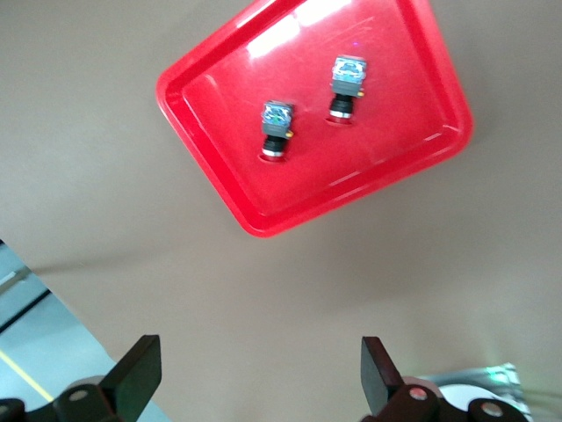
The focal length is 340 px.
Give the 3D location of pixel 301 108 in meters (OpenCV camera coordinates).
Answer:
(0.023, -0.138, 0.441)

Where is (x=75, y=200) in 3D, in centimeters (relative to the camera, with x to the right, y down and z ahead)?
(-35.7, -2.5, 57.9)

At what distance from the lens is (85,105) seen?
49.4 centimetres

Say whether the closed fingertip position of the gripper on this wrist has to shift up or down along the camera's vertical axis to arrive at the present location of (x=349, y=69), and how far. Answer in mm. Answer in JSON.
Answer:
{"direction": "up", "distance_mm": 226}

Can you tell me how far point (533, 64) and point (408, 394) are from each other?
0.424 metres

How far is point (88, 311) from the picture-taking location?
708 millimetres

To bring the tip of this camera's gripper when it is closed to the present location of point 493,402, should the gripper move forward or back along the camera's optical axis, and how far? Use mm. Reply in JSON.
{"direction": "back", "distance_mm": 66}

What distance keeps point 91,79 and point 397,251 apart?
1.660 feet

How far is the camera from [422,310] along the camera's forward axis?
55.4 cm

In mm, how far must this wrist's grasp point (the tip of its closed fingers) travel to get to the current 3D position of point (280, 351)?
532

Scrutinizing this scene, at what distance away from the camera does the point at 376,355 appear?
131 millimetres

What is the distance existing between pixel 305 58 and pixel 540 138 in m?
0.301

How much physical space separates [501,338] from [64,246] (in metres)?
0.785

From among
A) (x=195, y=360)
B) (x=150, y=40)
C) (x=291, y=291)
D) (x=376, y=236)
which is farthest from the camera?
(x=195, y=360)

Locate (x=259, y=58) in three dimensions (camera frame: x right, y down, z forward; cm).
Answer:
(-3.0, -19.5, 42.2)

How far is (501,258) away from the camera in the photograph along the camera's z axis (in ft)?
1.595

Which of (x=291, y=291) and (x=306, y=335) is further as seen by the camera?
(x=306, y=335)

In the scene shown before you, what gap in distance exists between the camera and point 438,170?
1.466 feet

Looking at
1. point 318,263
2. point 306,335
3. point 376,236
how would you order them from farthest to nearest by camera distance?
point 306,335
point 318,263
point 376,236

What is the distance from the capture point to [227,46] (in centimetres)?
40.8

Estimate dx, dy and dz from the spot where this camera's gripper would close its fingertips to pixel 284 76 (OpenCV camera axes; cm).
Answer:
(1.2, -23.6, 26.2)

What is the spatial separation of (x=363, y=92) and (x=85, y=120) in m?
0.405

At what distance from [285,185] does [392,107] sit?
17.7cm

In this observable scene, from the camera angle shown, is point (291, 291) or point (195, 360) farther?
point (195, 360)

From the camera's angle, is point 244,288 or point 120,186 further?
point 244,288

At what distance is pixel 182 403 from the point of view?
0.800 metres

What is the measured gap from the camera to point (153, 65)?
45.0 centimetres
